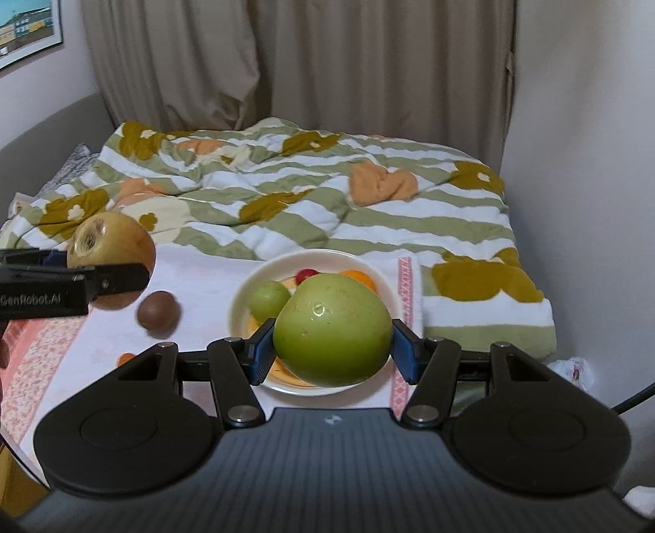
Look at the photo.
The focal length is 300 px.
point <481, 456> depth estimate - 1.6 in
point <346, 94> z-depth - 49.7 in
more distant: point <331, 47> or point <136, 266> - Point <331, 47>
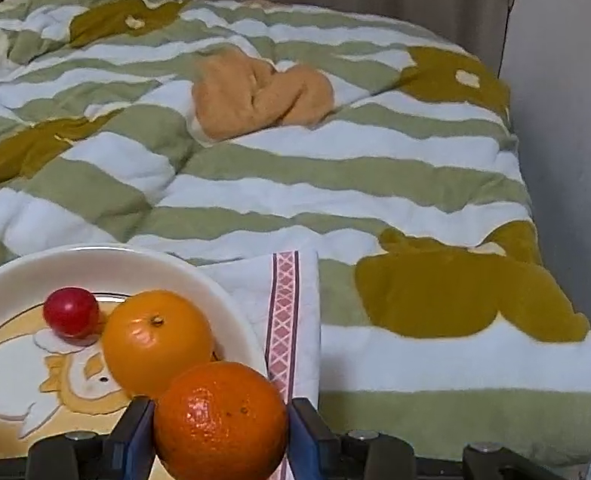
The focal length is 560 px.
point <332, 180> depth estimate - 29.2 in
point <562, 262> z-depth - 36.0 in
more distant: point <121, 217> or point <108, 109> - Point <108, 109>
